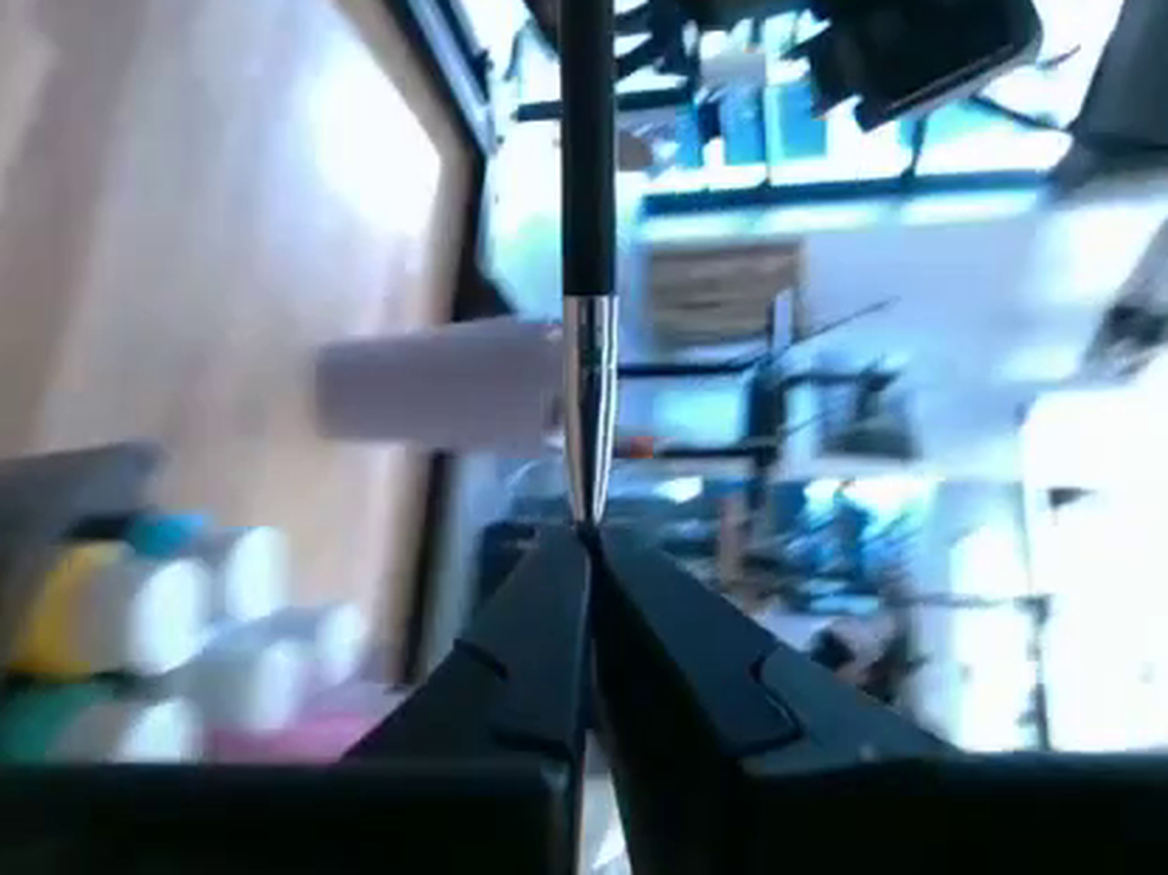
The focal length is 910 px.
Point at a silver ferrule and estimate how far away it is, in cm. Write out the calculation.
Location: (592, 336)
Edges: (591, 299), (591, 524)
Apparent span = 524 - 299 = 225 px
Real span: about 2.5 cm
Depth = focal length * real span / apparent span = 910 * 2.5 / 225 = 10.1 cm
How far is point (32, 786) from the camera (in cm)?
3.4
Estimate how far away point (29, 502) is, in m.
0.23
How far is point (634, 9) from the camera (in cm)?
26.3
